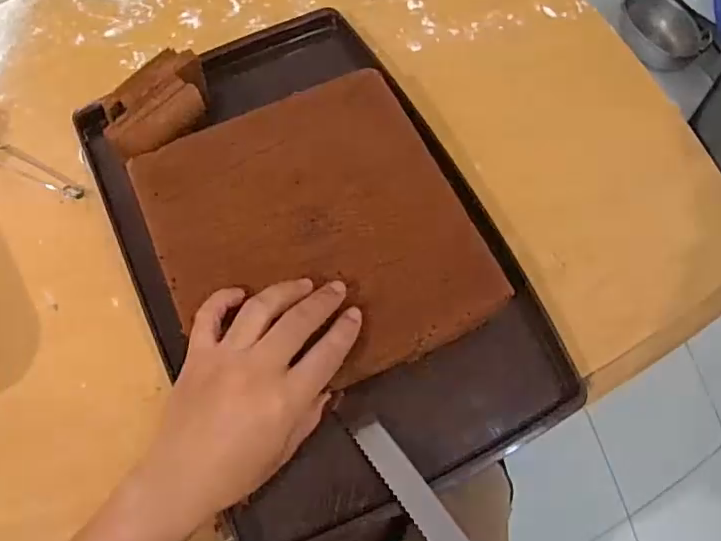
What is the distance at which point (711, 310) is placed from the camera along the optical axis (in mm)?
445

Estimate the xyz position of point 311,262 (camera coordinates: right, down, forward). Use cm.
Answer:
(-3.0, -0.5, 37.1)

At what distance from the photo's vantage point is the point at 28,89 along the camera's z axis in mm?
467

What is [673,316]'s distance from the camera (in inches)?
17.11

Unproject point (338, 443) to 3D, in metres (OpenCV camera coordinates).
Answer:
(-0.011, 0.109, 0.382)

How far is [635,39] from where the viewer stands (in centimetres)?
139.3

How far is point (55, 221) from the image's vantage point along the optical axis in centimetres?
42.3

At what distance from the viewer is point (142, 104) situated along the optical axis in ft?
1.306

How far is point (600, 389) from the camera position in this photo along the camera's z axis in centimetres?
41.7

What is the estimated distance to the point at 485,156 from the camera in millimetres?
468

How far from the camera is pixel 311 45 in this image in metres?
0.501

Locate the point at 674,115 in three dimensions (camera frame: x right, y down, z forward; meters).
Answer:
(0.294, -0.133, 0.494)
